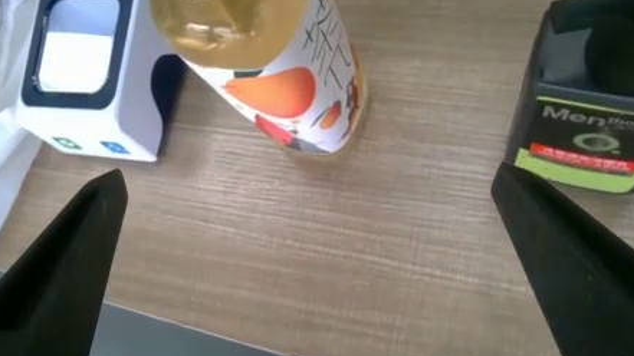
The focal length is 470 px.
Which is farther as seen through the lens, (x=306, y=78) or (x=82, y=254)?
(x=306, y=78)

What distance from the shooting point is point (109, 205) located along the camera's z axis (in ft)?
0.343

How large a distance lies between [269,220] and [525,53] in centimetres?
18.1

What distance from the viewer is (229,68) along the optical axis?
0.609ft

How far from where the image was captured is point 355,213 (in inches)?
11.25

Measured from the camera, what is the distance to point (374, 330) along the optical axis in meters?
0.261

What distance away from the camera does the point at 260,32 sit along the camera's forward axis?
0.575 ft

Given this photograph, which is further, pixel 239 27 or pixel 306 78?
pixel 306 78

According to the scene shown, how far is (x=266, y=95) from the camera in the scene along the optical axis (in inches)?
8.15

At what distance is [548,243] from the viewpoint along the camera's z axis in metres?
0.098

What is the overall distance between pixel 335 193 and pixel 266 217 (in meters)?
0.047

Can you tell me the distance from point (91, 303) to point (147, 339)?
3.633 ft

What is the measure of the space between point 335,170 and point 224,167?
78mm

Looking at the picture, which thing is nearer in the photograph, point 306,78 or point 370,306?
point 306,78

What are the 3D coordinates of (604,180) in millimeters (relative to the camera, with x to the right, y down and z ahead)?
(130, 1, 225)

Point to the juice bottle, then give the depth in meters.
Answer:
[272,36], 0.178 meters

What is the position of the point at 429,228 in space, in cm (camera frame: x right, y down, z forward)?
(6.3, 2.9, 27.1)

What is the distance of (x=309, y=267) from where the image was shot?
0.283 metres
